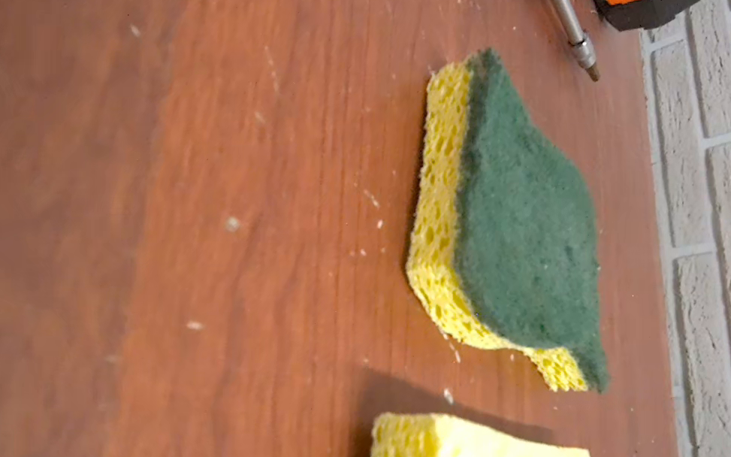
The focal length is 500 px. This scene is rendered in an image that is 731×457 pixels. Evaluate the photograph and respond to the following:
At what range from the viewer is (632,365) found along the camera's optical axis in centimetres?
31.6

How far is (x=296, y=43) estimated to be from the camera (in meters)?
0.114

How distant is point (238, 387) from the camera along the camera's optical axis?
0.275 feet

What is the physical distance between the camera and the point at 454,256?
11.4 centimetres

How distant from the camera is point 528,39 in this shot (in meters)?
0.239

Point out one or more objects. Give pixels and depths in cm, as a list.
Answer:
- green-topped sponge (522,225): 14.0 cm

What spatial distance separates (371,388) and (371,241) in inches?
1.23

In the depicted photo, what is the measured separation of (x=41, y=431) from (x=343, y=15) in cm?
10.1

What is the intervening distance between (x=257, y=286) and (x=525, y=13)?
0.203 metres

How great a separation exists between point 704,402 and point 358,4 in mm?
519

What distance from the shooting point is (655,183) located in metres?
0.565

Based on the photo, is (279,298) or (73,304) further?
(279,298)

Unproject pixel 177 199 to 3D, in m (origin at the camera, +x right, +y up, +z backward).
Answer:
(-0.028, 0.003, -0.085)

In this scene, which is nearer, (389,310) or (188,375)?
(188,375)

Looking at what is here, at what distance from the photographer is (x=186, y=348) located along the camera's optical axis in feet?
0.260

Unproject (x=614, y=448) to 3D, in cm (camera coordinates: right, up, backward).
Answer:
(13.9, -11.5, -25.4)

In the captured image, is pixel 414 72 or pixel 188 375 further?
pixel 414 72

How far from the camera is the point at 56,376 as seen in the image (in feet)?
0.218
